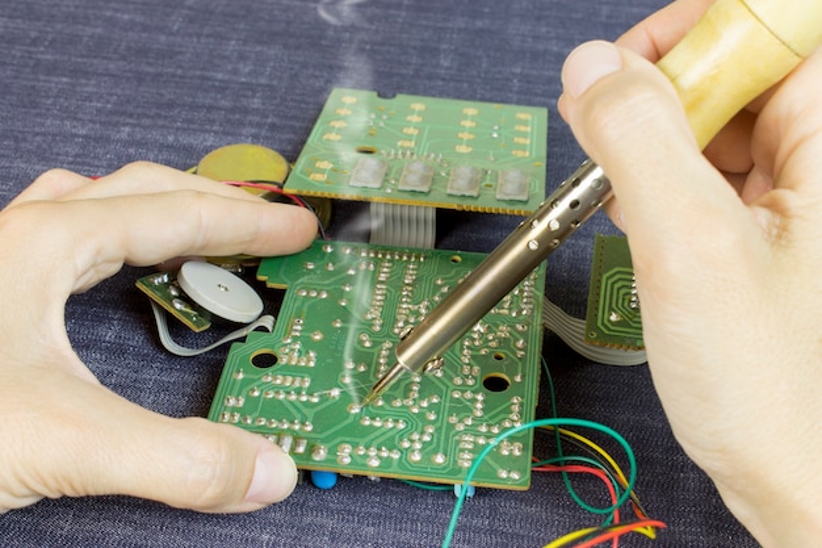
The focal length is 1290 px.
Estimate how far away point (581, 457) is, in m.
0.41
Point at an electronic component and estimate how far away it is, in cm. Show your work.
Pixel: (359, 350)
Endpoints: (235, 344), (535, 392)
Apparent size = √((535 − 235)² + (392 − 344)²) = 304 px
Physical size ≈ 9.7 cm
Depth = focal length × physical size ÷ apparent size = 1290 × 9.7 ÷ 304 = 41.2 cm
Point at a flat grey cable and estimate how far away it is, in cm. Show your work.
Pixel: (197, 351)
Endpoints: (159, 334), (272, 330)
Apparent size = √((272 − 159)² + (334 − 330)²) = 113 px
Physical size ≈ 3.8 cm
Depth = focal length × physical size ÷ apparent size = 1290 × 3.8 ÷ 113 = 43.4 cm
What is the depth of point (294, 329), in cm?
43.1
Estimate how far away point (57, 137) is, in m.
0.54
